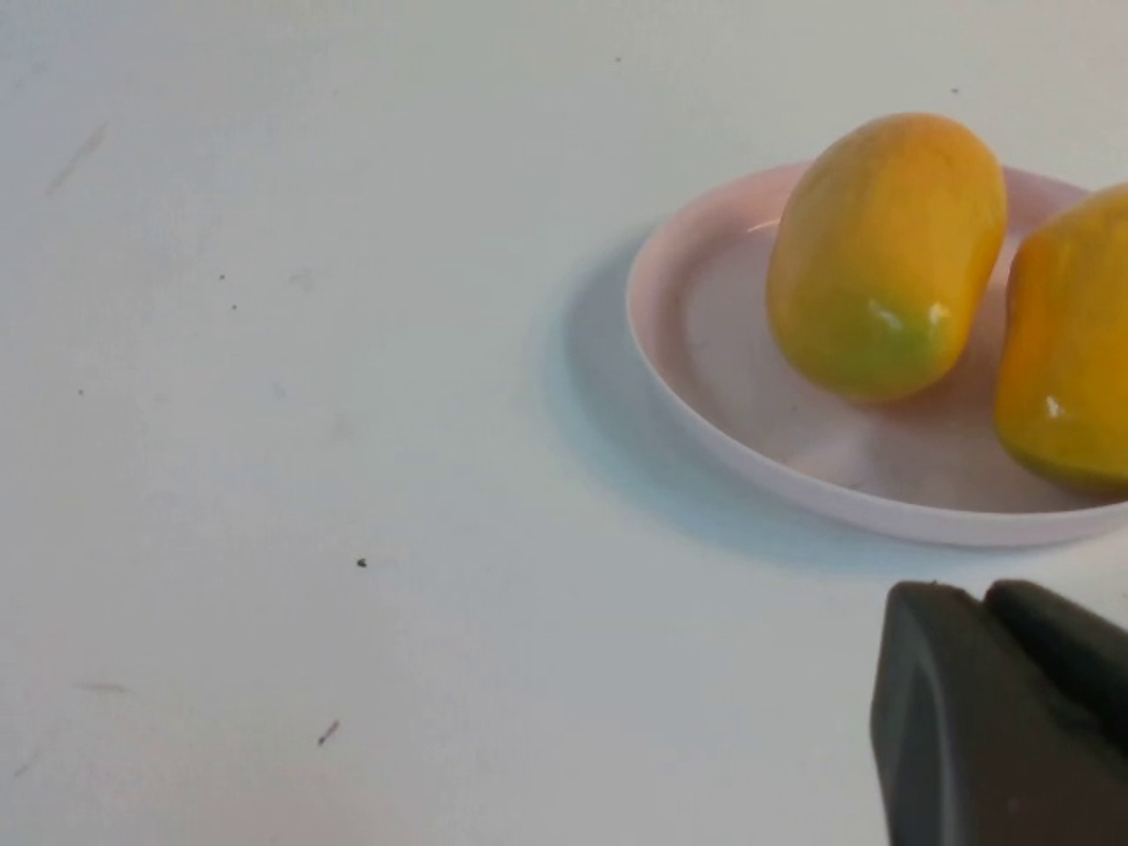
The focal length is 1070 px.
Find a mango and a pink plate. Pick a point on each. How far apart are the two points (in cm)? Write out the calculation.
Mango: pixel (890, 233), depth ≈ 28.7 cm
Pink plate: pixel (919, 471), depth ≈ 30.5 cm
Gap across the image ≈ 6.5 cm
Depth gap = 30.5 − 28.7 = 1.8 cm
Straight-line distance = √(gap across the image² + depth gap²) = √(6.5² + 1.8²) = 6.7 cm
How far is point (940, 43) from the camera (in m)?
0.539
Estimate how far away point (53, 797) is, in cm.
23.7
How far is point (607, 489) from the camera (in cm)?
30.6
